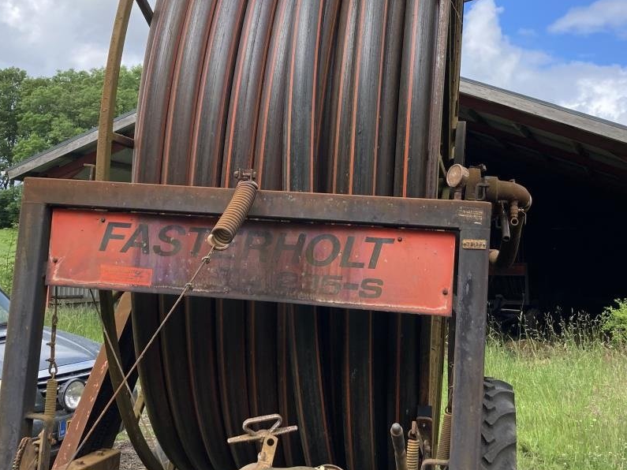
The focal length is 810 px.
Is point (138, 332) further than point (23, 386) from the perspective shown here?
Yes

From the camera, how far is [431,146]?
2.82 metres

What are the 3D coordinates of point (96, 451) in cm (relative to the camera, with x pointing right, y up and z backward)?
(-83, -83, -313)

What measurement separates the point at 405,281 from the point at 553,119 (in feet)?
32.3

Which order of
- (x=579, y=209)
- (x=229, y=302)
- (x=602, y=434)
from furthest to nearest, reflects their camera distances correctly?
(x=579, y=209) → (x=602, y=434) → (x=229, y=302)

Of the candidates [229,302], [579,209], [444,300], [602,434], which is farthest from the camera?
[579,209]

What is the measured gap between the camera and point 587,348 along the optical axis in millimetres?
11656

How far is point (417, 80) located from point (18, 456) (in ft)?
5.97

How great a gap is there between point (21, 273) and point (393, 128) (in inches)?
53.3

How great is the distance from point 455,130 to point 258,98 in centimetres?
100

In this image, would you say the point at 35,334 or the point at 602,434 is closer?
the point at 35,334

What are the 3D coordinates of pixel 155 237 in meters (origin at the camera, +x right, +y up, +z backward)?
(-0.49, -0.01, -2.50)

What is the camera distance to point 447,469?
8.04 ft

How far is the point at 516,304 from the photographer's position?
1774 cm

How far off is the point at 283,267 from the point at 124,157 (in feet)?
30.4

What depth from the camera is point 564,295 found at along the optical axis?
65.6ft

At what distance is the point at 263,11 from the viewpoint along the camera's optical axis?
3010mm

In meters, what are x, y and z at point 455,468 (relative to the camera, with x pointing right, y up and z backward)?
(0.39, -0.65, -2.27)

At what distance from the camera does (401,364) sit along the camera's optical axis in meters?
3.03

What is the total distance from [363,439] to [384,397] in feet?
0.60

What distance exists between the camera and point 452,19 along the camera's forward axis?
148 inches

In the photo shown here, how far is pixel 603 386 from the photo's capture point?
845 cm

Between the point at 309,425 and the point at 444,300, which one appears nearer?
the point at 444,300
